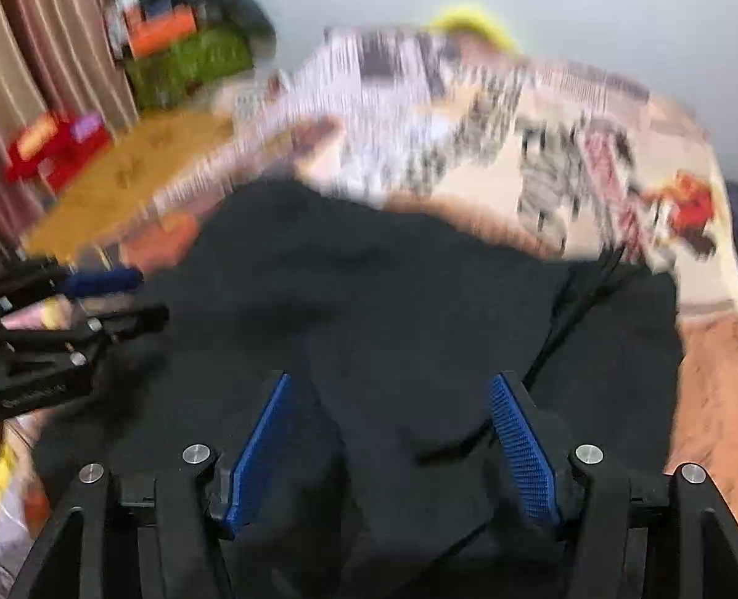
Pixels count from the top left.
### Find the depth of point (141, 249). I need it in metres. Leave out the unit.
0.376

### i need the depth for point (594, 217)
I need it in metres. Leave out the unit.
0.342

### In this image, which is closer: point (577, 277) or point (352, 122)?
point (577, 277)

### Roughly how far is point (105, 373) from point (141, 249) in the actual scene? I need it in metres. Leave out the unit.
0.159

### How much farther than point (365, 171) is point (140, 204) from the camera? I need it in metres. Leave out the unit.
0.152

